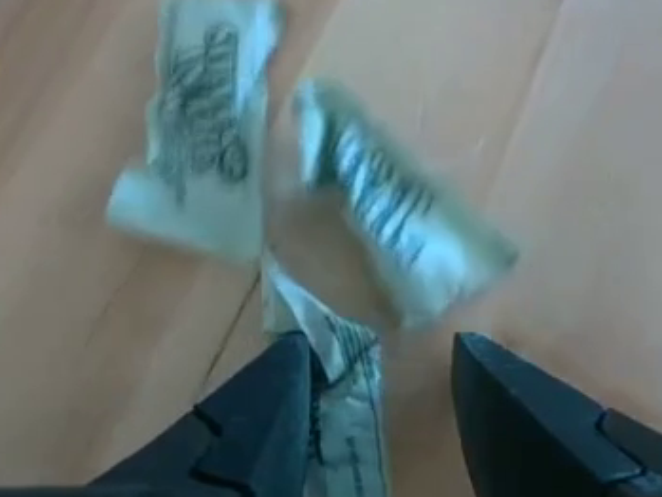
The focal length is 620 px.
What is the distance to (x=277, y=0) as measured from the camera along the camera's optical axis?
139 millimetres

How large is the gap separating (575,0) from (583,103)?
0.087 feet

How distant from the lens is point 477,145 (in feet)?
0.411

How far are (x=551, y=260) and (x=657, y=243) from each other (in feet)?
0.069

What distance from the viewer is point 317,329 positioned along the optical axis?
98 mm

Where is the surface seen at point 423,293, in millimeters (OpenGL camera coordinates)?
(16, -8, -106)

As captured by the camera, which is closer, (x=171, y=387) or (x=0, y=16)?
(x=171, y=387)

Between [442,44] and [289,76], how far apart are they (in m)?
0.034

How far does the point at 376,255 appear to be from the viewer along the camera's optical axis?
0.358 ft

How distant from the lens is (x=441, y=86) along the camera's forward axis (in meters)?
0.130

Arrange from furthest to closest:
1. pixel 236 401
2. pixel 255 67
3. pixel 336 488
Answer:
pixel 255 67 > pixel 336 488 > pixel 236 401

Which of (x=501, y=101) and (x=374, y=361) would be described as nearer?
(x=374, y=361)

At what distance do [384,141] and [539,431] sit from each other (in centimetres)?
6.8

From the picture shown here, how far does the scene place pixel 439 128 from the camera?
0.416ft

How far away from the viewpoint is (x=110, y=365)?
112 millimetres

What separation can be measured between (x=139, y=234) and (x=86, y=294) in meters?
0.015

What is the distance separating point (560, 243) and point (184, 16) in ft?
0.284

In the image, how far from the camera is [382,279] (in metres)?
0.111

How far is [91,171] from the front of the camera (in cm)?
12.5

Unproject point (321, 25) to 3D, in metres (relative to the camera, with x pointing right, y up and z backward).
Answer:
(-0.002, 0.049, -0.136)

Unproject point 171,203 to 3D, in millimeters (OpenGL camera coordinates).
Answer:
(-29, 8, -115)

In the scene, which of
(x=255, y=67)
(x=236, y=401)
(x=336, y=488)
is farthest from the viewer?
(x=255, y=67)
